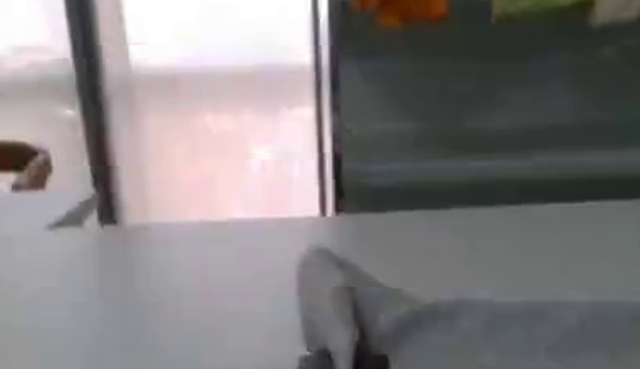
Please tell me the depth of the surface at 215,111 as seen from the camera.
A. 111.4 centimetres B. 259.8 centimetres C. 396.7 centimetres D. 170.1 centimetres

D.

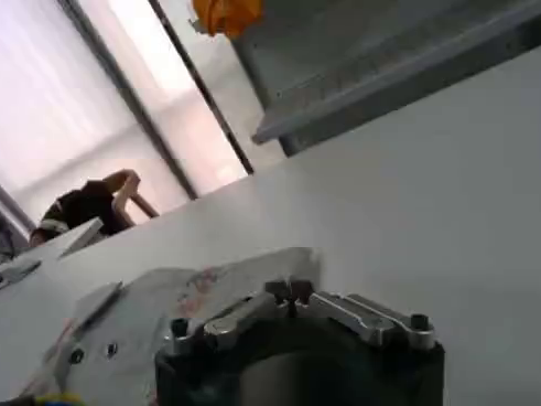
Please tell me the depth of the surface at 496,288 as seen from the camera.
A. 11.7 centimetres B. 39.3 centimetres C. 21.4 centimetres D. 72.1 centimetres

C.

